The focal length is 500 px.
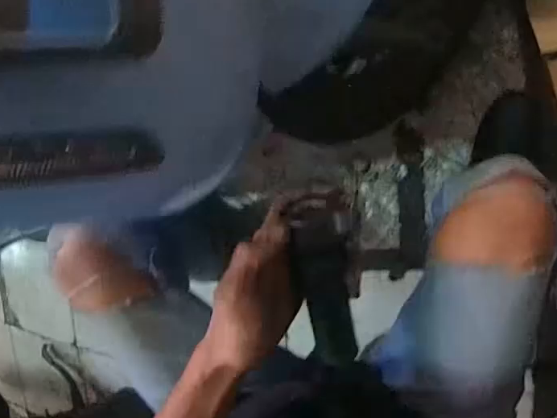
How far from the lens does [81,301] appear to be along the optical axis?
512 mm

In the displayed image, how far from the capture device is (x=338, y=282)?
370 mm

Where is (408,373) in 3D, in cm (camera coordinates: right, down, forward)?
(12.7, 17.2, 47.6)

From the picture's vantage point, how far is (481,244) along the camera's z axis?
35.7cm

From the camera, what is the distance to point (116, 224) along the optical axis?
0.522m

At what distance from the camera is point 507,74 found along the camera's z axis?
0.808 m

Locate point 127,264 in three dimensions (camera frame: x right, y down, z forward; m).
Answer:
(-0.158, 0.063, 0.506)

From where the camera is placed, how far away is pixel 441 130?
858mm

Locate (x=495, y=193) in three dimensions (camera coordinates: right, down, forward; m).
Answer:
(0.170, -0.007, 0.365)

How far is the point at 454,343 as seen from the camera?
1.312 feet

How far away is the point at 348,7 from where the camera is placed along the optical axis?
42.4cm

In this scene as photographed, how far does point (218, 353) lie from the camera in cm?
36.7
